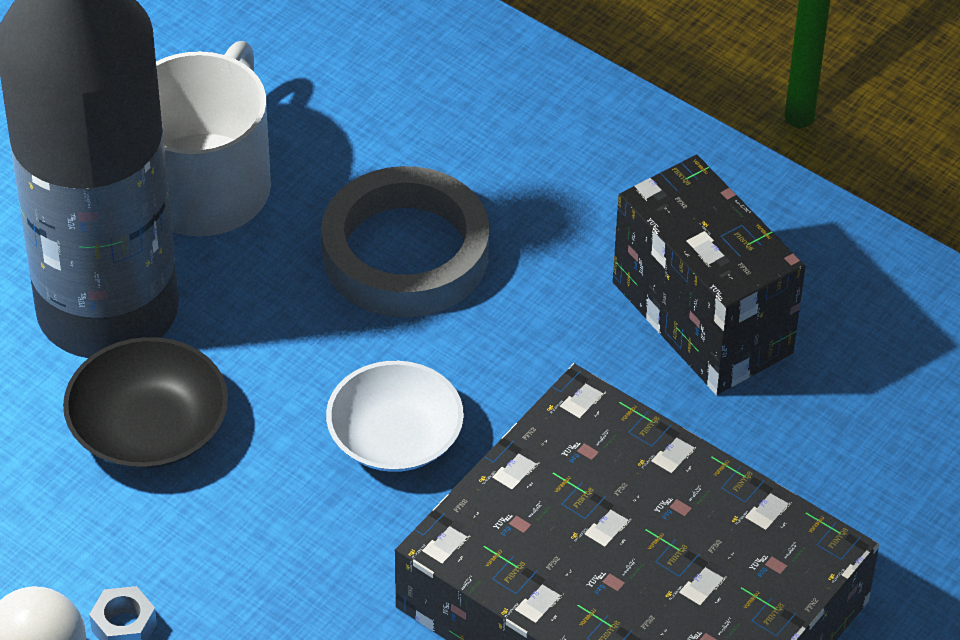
point-to-point distance the bowl located at (394, 415)–point (926, 14) (feet):
4
distance between point (40, 319) and point (919, 12) (feet):
4
lens-to-bowl located at (394, 415) distance (feet):
6
the nut located at (120, 605) camera range (feet):
6
range delta point (948, 203) minus point (711, 146) (feet):
3
point (857, 638) z distance from camera (feet):
6
far object point (926, 14) vs point (884, 341):
point (926, 14)
